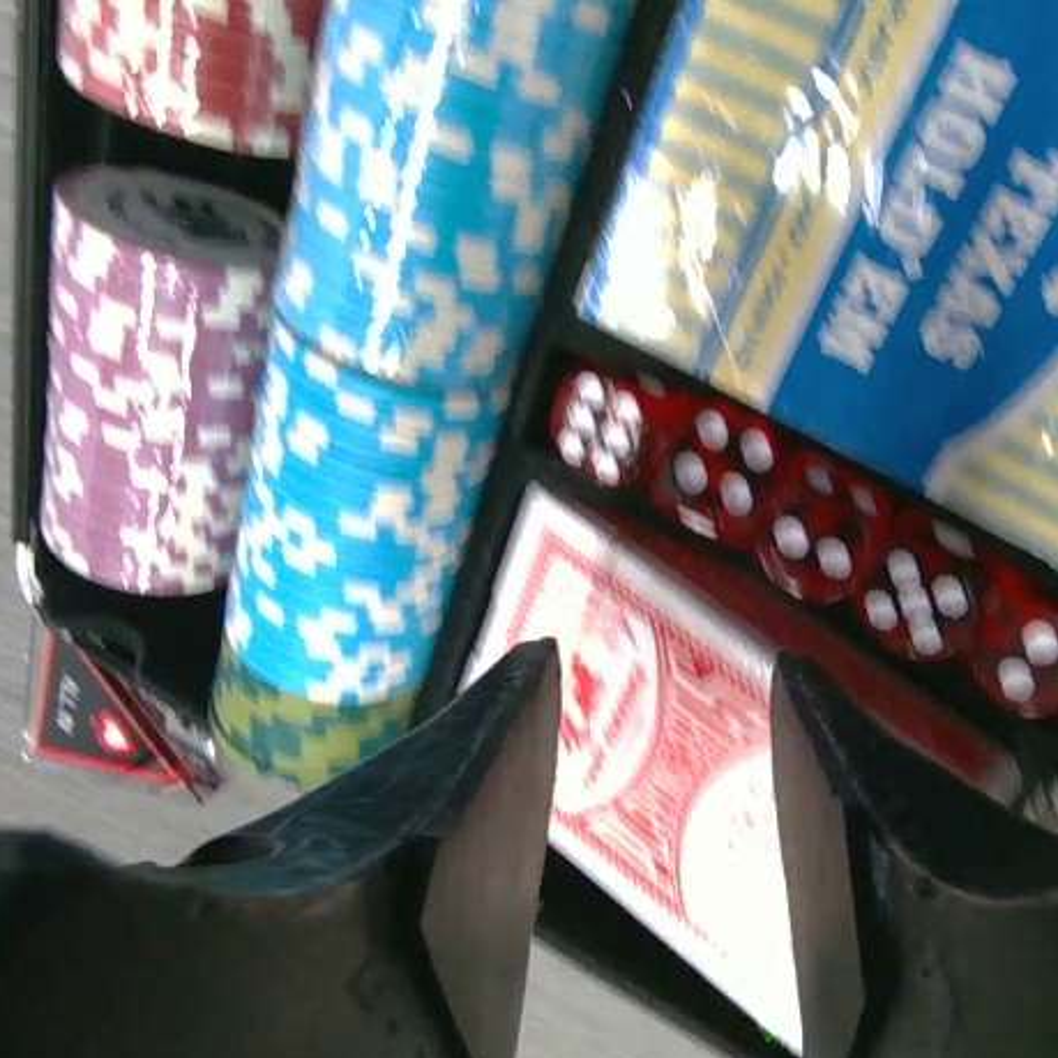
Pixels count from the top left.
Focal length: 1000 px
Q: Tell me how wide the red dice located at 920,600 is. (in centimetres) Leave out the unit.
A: 1.6
